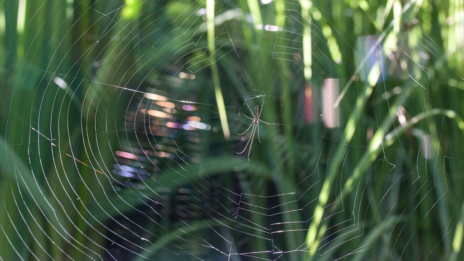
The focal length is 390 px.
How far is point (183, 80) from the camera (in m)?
0.120
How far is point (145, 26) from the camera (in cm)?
11.5
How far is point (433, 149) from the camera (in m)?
0.111
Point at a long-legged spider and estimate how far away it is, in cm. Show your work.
Pixel: (253, 128)
Opposite edges: (248, 161), (263, 99)
Apparent size = √((263 − 248)² + (161 − 99)²) = 64 px
Real size ≈ 2.1 cm
Depth = focal length × real size ÷ apparent size = 390 × 2.1 ÷ 64 = 12.8 cm
